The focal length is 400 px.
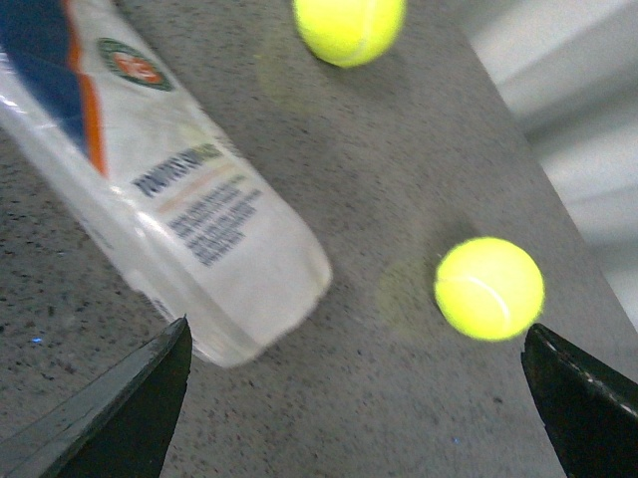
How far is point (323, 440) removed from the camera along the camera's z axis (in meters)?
0.213

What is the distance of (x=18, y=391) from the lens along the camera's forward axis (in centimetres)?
15.4

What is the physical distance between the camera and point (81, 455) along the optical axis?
0.062 meters

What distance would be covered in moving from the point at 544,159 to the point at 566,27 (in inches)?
5.25

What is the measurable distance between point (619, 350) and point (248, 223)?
415 mm

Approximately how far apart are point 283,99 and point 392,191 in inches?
3.82

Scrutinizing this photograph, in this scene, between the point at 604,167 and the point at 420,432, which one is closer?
the point at 420,432

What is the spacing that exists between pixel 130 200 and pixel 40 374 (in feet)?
0.276

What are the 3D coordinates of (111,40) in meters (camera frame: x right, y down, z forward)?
(-0.091, -0.089, 0.171)

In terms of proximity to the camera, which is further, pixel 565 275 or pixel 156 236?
pixel 565 275

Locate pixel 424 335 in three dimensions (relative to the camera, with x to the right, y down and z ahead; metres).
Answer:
(0.070, 0.061, 0.265)

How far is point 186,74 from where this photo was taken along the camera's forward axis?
222 millimetres

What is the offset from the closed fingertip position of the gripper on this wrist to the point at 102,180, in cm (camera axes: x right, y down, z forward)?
(-8.4, -4.5, 3.8)

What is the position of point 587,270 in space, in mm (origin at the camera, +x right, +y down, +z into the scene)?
(269, 27, 395)

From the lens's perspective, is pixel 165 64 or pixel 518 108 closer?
pixel 165 64

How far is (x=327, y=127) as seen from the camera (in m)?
0.265

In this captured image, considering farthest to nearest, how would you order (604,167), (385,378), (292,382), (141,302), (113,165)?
1. (604,167)
2. (385,378)
3. (292,382)
4. (141,302)
5. (113,165)

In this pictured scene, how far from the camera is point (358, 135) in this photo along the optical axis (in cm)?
27.7

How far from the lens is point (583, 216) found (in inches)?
16.01

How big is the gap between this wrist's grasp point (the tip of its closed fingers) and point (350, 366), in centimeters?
14.1

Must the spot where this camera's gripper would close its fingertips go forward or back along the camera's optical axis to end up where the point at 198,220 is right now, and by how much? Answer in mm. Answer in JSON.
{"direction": "forward", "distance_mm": 50}

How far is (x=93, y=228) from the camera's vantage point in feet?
0.535

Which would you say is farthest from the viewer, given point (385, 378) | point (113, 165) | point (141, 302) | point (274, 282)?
point (385, 378)

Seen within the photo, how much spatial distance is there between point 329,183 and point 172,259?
5.31 inches

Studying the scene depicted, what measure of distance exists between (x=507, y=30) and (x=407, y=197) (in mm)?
209

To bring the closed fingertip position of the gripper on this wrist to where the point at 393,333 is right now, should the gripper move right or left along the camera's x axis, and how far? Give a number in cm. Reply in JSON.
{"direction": "right", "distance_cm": 3.9}

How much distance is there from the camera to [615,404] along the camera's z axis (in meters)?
0.073
